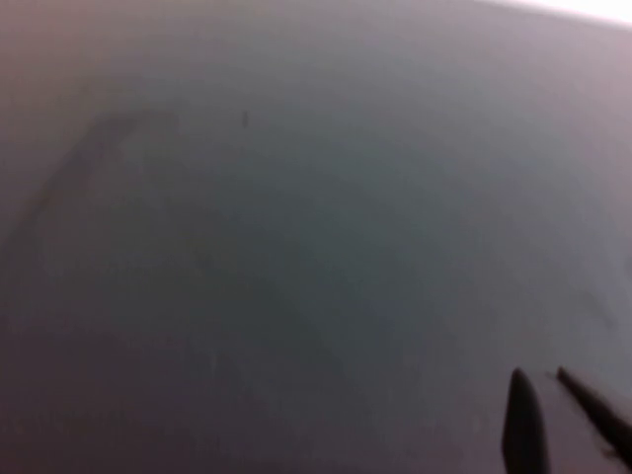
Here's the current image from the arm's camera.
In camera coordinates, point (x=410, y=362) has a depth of 153 millimetres.
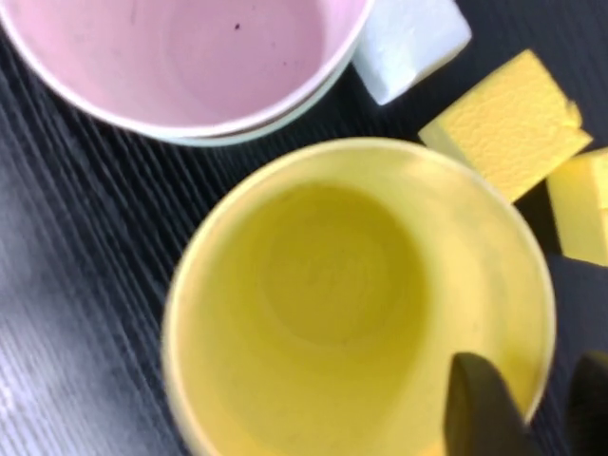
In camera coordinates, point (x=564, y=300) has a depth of 217 millimetres.
